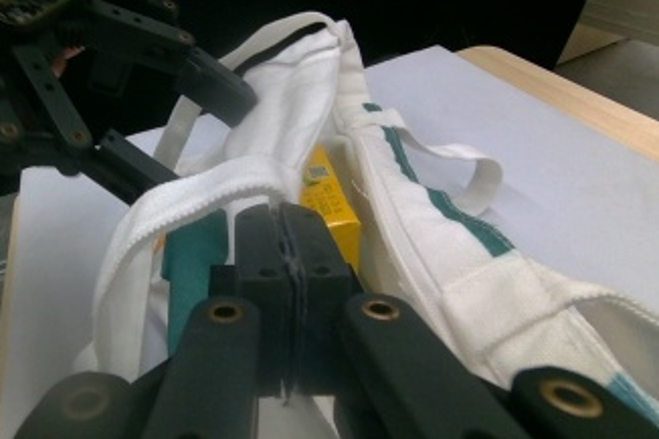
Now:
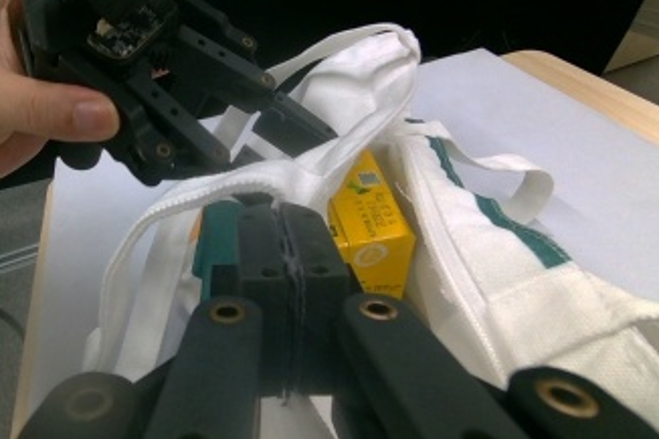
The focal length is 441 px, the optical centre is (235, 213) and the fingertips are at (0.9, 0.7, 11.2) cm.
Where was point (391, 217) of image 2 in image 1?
[337, 206]
